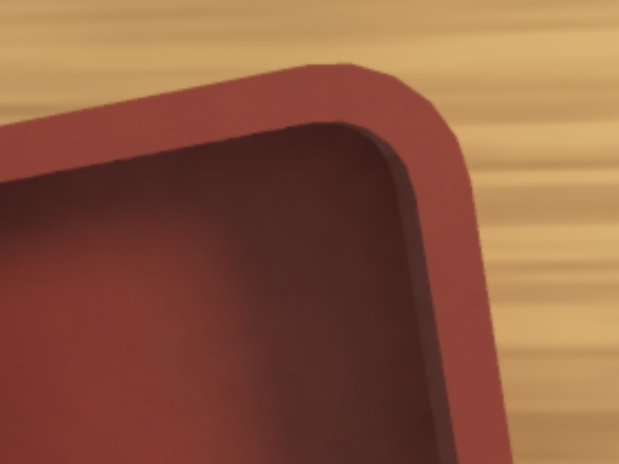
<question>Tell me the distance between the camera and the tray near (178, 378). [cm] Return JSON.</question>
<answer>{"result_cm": 17.1}</answer>
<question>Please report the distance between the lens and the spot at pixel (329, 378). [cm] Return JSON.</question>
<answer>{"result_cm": 17.2}</answer>
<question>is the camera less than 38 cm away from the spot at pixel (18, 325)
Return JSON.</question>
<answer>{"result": true}</answer>
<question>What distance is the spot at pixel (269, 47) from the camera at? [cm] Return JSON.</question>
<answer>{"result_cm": 16.8}</answer>
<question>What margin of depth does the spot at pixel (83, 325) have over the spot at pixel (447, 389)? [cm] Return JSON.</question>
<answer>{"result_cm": 2.8}</answer>
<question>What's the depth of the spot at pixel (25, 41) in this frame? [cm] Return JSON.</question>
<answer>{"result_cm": 16.8}</answer>
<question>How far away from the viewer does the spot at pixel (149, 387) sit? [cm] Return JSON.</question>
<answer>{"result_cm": 17.1}</answer>
